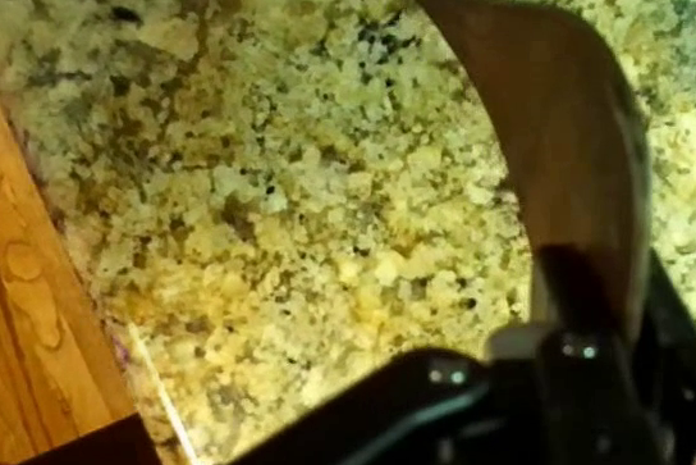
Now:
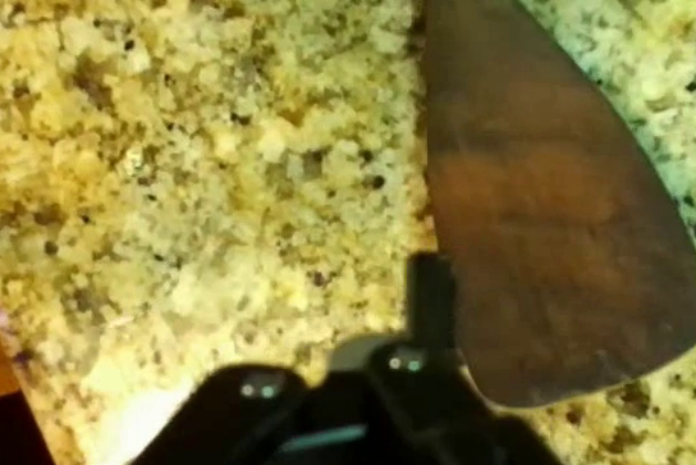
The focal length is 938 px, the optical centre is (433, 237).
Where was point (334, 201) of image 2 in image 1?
[436, 318]
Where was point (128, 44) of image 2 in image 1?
[269, 189]
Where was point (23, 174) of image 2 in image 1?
[177, 291]
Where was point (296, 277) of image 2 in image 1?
hidden
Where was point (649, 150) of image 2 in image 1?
[677, 283]
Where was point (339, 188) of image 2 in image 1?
[440, 308]
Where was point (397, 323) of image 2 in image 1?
hidden
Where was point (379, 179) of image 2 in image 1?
[472, 301]
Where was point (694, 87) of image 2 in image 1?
out of view
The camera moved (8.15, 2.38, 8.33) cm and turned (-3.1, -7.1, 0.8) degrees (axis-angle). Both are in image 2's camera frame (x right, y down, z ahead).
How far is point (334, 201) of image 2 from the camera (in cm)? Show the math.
In image 1: (436, 318)
Lens distortion: small
With the camera's turn undone = (436, 318) rotated by (3.1, 7.1, -0.8) degrees = (553, 267)
Parallax in x = 553 − 334 = 219 px
Pixels from centre = 553 − 433 = 120 px
Depth = (focal length × move right − pixels from centre × move ahead) ÷ parallax = (938 × 8.15 − 120 × 8.33) ÷ 219 = (7644.7 − 999.6) ÷ 219 = 6645.1 ÷ 219 = 30.3 cm
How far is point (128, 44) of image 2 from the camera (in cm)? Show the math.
In image 1: (269, 189)
Lens distortion: small
With the camera's turn undone = (269, 189) rotated by (3.1, 7.1, -0.8) degrees = (385, 140)
Parallax in x = 385 − 128 = 257 px
Pixels from centre = 385 − 433 = -48 px
Depth = (focal length × move right − pixels from centre × move ahead) ÷ parallax = (938 × 8.15 − (-48) × 8.33) ÷ 257 = (7644.7 − (-399.84)) ÷ 257 = 8044.54 ÷ 257 = 31.3 cm
